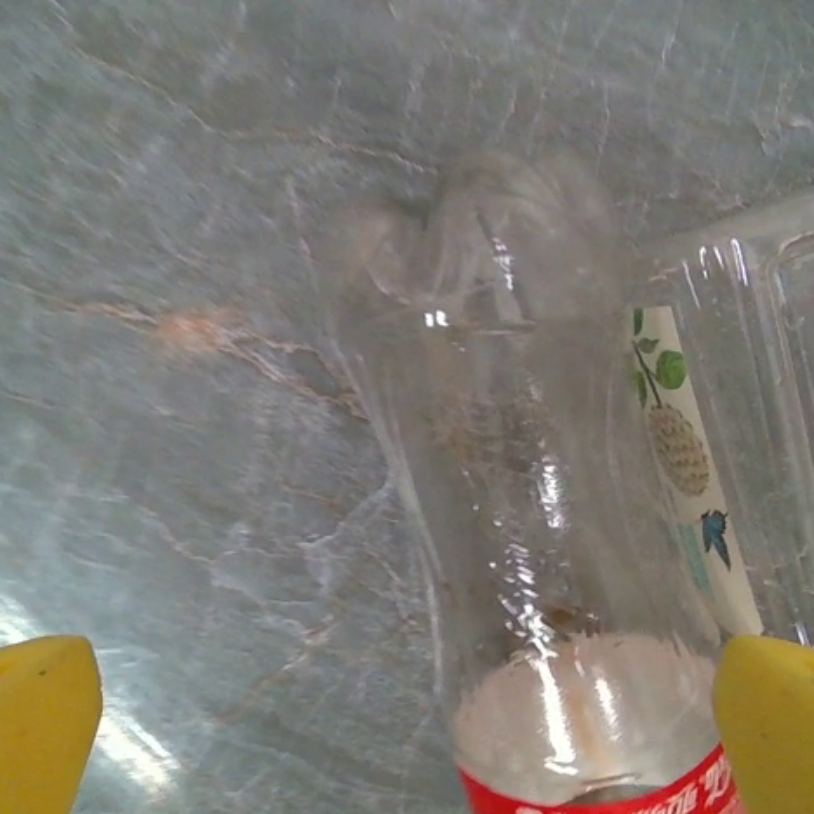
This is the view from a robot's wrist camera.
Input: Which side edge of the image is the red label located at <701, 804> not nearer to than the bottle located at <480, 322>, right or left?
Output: left
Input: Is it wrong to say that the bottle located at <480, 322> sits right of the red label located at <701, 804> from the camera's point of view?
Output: yes
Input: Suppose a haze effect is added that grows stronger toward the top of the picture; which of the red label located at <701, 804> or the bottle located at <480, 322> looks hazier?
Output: the bottle
